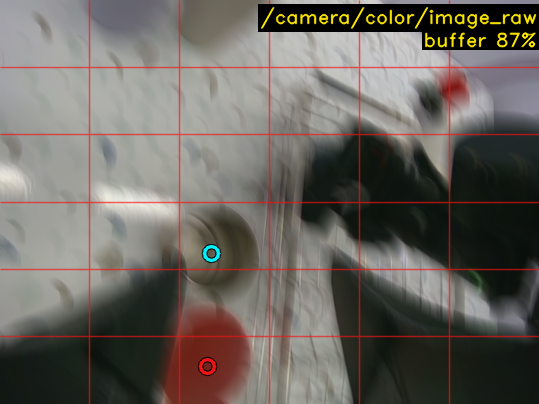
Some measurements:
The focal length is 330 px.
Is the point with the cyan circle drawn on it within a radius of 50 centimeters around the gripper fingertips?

yes

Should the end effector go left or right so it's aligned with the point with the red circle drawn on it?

left

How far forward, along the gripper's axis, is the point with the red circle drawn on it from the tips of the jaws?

0.6 centimeters

